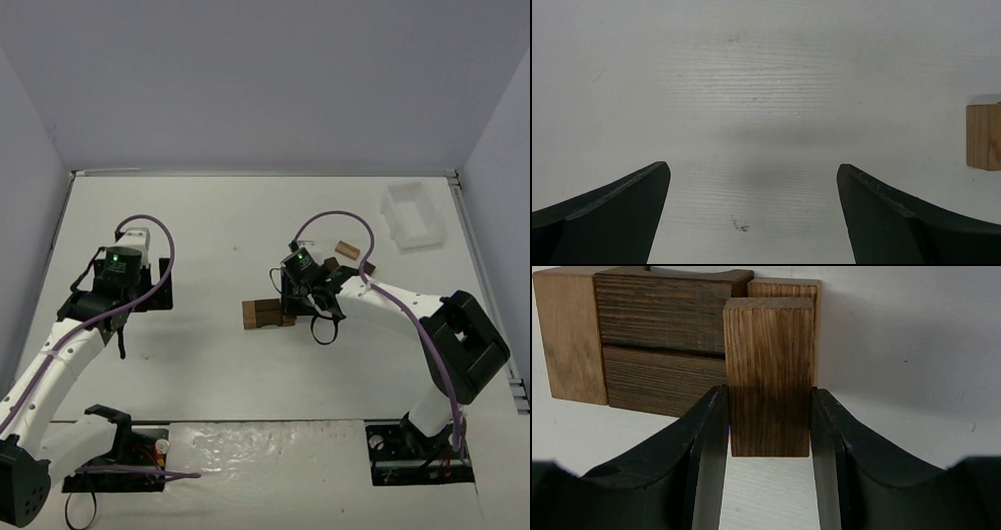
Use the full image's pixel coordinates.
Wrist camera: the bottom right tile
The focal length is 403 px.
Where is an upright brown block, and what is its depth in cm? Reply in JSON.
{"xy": [771, 364], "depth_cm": 14.0}
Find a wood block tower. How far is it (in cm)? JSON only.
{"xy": [655, 343], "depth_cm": 16.4}
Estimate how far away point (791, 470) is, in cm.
20.3
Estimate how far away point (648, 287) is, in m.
0.16
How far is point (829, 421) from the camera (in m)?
0.11
